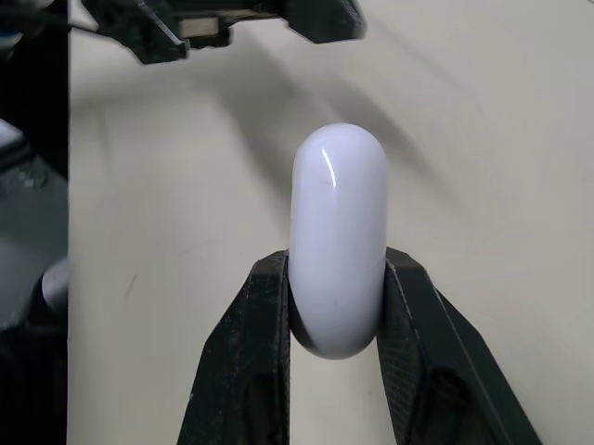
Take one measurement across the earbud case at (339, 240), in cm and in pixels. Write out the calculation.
Actual span ≈ 2.0 cm
Edge pixels: (290, 239), (386, 242)
Apparent span = √((386 − 290)² + (242 − 239)²) = 96 px
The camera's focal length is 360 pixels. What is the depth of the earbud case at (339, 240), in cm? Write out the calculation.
Distance from the camera = focal length × actual span ÷ apparent span = 360 × 2.0 ÷ 96 = 7.5 cm
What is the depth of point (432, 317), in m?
0.064
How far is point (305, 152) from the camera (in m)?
0.079
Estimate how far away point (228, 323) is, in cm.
6.7
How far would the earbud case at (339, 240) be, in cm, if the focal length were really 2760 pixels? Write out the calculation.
Distance from the camera = focal length × actual span ÷ apparent span = 2760 × 2.0 ÷ 96 = 57.5 cm
